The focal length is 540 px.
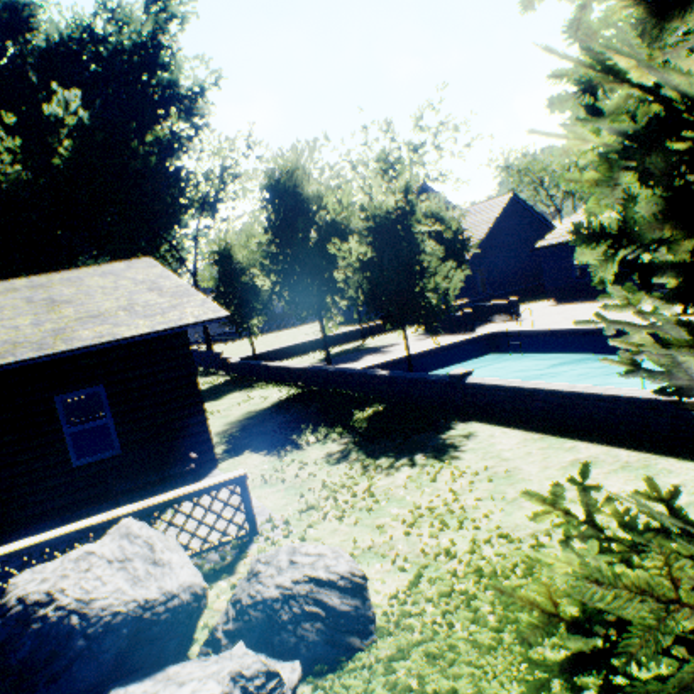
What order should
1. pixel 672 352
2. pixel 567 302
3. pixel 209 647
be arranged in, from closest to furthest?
pixel 672 352 → pixel 209 647 → pixel 567 302

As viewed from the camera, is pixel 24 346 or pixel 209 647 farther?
pixel 24 346

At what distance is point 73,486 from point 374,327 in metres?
26.2

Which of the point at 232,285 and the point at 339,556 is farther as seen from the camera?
the point at 232,285

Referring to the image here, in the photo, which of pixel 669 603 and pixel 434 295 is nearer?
pixel 669 603

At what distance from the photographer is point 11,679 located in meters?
4.45

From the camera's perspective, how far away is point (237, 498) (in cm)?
1018

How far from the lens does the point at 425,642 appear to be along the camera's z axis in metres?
5.24

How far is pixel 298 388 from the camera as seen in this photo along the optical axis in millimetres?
21410

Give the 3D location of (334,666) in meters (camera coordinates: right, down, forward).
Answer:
(-0.14, 3.12, 5.12)

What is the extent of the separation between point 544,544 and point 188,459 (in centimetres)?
821

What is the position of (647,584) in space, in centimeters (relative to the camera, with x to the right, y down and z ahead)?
(87, 70, 165)

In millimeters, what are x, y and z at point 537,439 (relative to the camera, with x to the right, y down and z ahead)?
(3548, 1790, 10672)

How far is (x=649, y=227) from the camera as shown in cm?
230

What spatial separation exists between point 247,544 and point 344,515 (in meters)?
1.59

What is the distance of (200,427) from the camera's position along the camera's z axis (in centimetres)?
1238

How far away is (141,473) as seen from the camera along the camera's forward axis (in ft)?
36.4

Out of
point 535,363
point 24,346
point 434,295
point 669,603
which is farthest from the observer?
point 535,363

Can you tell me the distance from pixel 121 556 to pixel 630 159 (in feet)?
18.0

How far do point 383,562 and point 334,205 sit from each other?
16.5m

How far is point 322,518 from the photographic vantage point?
8.57 meters

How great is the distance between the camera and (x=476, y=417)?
12885 millimetres

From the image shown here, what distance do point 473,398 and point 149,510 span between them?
8.23 meters
